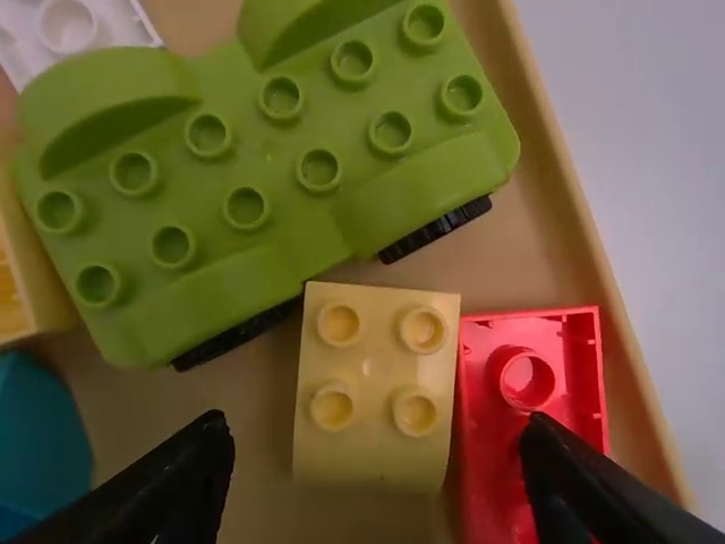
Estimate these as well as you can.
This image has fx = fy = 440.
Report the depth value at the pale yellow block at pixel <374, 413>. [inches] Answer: around 4in
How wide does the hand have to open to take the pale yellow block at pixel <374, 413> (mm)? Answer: around 31mm
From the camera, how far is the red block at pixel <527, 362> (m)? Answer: around 0.10m
